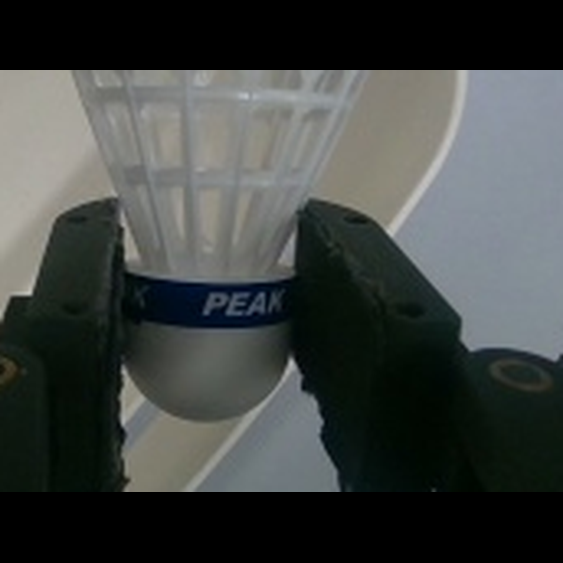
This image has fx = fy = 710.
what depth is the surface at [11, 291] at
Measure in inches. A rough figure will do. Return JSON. {"result_in": 10}
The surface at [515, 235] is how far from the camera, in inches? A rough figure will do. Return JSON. {"result_in": 13}
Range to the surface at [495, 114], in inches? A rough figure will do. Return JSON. {"result_in": 13}
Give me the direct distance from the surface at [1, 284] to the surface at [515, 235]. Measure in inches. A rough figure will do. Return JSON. {"result_in": 8}
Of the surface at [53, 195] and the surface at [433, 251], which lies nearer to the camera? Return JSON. {"result": "surface at [53, 195]"}
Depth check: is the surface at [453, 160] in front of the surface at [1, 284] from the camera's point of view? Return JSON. {"result": false}
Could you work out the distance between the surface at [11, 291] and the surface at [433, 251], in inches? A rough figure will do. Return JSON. {"result_in": 7}
